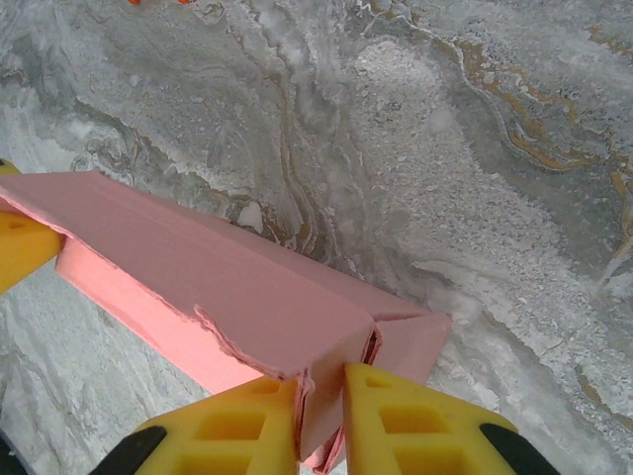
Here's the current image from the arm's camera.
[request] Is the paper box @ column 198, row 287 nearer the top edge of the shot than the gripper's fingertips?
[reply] yes
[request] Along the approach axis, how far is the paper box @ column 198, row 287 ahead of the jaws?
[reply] 0.9 cm
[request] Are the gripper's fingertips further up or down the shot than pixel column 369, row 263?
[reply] down
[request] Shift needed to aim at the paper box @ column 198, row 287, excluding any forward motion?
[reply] left 2.9 cm, up 2.2 cm
